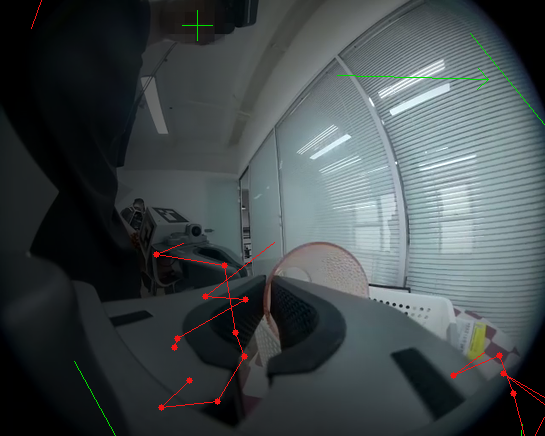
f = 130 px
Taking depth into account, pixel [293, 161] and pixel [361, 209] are 2.8 feet apart.
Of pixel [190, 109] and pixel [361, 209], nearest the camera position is pixel [361, 209].
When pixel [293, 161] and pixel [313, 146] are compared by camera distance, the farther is pixel [293, 161].
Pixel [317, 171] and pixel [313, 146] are 0.8 feet apart.
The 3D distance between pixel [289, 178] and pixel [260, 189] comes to 2.6 feet.
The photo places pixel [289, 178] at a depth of 4.4 feet.
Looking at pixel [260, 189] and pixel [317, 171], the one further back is pixel [260, 189].
